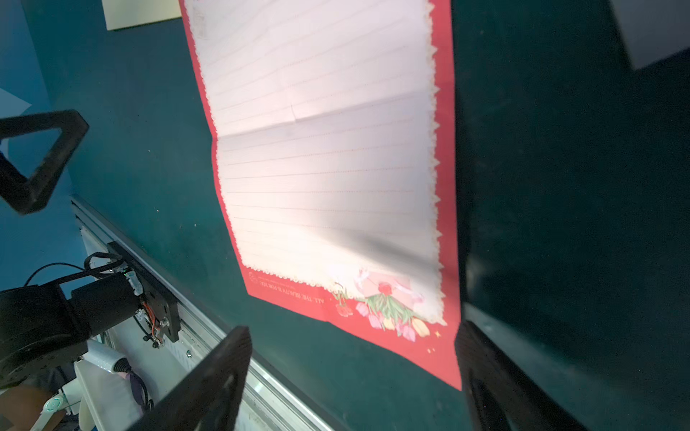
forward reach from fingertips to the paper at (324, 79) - 7 centimetres
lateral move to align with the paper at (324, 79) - 1 centimetre left
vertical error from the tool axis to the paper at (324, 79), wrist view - 9 centimetres up
